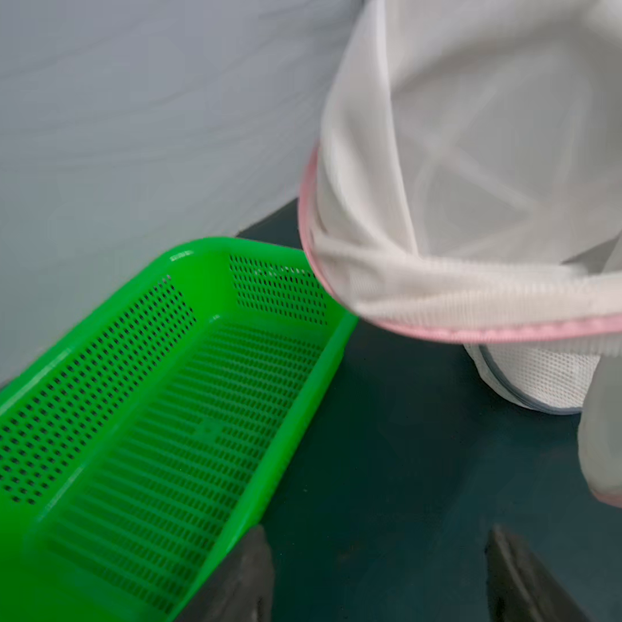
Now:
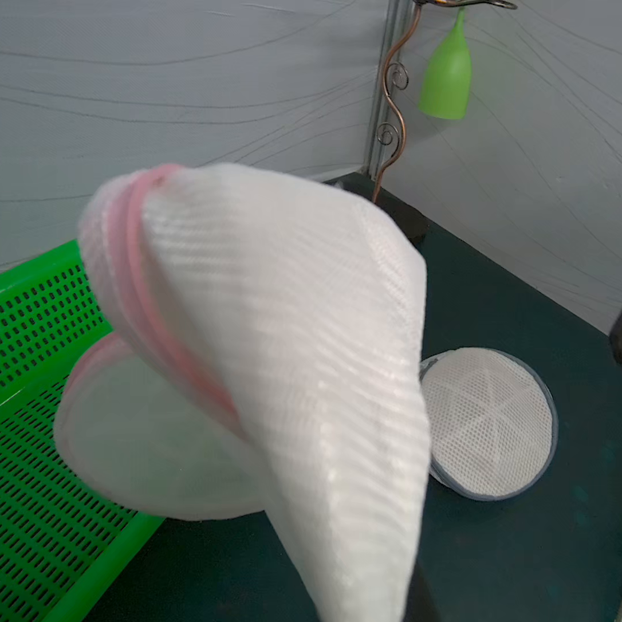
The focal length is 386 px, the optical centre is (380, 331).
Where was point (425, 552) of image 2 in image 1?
[524, 476]
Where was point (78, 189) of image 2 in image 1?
[128, 234]
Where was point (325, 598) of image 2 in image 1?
moved
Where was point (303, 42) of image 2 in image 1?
[289, 37]
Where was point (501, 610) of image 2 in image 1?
[616, 514]
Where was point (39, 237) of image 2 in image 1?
[107, 286]
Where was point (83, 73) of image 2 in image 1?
[109, 125]
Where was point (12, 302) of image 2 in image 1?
[102, 335]
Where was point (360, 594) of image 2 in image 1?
moved
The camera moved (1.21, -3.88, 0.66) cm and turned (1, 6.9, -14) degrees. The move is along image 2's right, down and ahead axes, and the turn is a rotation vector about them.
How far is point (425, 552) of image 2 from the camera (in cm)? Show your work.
Match in image 1: (524, 476)
Lens distortion: small, but non-square pixels can throw off triangulation
Estimated depth ≈ 36.0 cm
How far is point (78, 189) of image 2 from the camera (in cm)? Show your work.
Match in image 1: (128, 234)
Lens distortion: small, but non-square pixels can throw off triangulation
Estimated depth ≈ 49.9 cm
